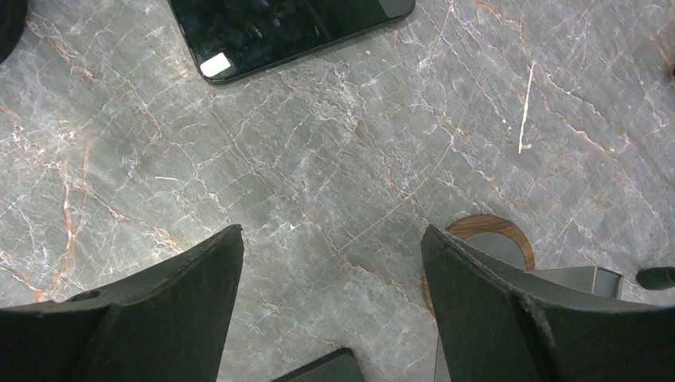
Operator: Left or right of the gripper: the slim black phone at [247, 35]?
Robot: Looks like left.
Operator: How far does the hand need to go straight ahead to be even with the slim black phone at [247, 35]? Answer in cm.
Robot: Estimated 12.5 centimetres.
